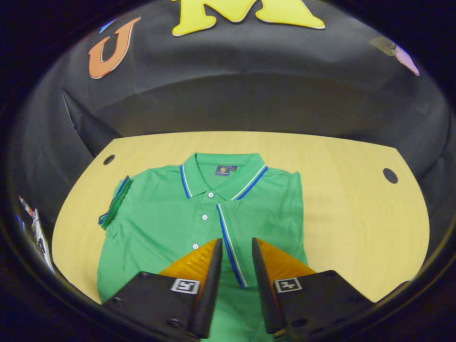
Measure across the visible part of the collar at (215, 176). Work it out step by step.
True size ≈ 15.8 cm
Endpoints: (181, 176), (260, 177)
Apparent size = √((260 − 181)² + (177 − 176)²) = 79 px
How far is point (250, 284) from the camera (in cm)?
14.2
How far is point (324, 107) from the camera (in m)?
0.289
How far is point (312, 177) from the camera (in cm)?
27.1
